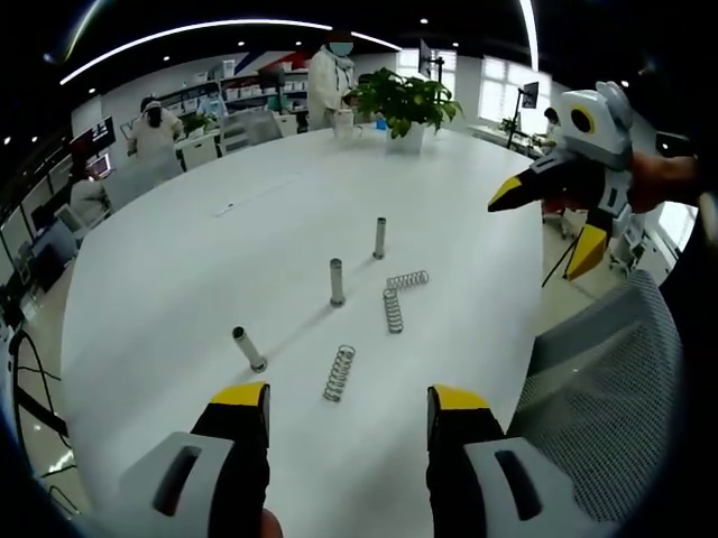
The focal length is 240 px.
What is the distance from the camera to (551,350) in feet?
0.65

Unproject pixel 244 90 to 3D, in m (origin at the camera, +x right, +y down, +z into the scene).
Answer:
(-2.365, -4.114, 3.498)

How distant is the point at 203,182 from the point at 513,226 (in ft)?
2.85

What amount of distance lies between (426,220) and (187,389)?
433mm

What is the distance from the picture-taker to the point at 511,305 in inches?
10.25

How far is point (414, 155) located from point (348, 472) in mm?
894

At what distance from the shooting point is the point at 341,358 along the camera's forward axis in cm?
21.6

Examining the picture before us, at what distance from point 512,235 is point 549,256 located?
6.796 feet

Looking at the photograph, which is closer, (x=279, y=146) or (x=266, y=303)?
(x=266, y=303)

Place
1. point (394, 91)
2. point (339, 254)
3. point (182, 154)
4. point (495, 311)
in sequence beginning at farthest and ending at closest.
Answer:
point (182, 154)
point (394, 91)
point (339, 254)
point (495, 311)

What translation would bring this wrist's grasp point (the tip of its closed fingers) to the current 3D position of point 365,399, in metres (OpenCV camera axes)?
(0.007, 0.045, 0.071)

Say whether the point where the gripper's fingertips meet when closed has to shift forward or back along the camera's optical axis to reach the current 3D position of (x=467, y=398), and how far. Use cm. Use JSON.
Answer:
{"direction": "back", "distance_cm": 3.1}

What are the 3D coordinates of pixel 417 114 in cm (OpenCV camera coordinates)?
(22.1, -56.4, 64.6)

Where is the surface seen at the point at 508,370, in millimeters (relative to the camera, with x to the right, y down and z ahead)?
(164, 95, 197)

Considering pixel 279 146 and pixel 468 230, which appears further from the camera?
pixel 279 146

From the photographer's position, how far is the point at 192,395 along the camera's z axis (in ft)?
0.57

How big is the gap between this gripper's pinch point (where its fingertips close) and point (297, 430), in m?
0.10

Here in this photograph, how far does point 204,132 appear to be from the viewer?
7.768 feet

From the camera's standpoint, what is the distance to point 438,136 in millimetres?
1213

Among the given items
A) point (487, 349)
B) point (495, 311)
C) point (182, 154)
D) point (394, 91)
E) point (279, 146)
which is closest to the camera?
point (487, 349)

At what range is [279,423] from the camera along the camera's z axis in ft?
0.55

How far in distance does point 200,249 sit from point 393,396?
14.42 inches

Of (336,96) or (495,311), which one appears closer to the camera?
(495,311)

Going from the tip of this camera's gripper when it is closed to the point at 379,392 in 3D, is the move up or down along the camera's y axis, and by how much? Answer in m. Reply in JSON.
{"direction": "down", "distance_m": 0.041}

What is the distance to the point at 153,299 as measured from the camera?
0.26 metres

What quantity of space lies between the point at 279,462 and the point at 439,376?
0.529 feet

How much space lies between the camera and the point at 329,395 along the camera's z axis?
18.8 cm
